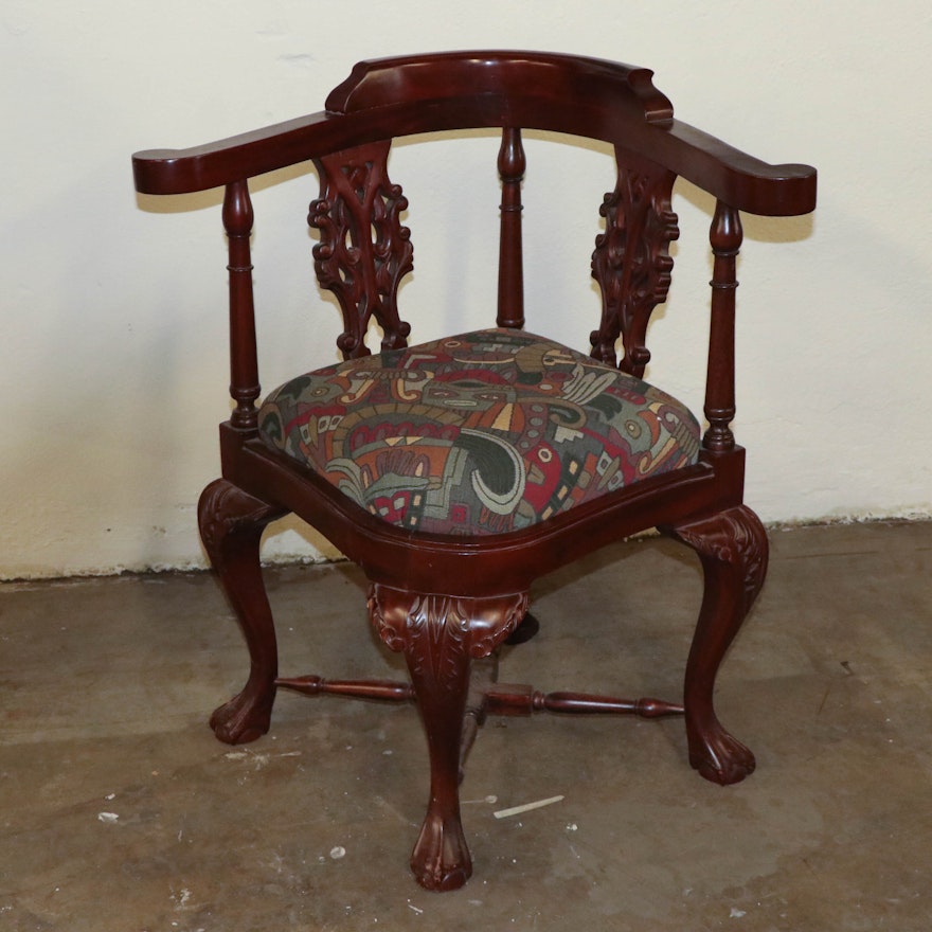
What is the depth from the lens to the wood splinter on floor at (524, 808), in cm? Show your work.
Edges: (493, 816), (563, 798)
Physical size parallel to the image plane: about 10.3 cm
Size in the image = sqrt((563 - 493)^2 + (816 - 798)^2) = 72 px
Focal length: about 1360 px
Distance from the camera = focal length * physical size / size in the image = 1360 * 10.3 / 72 = 194.6 cm
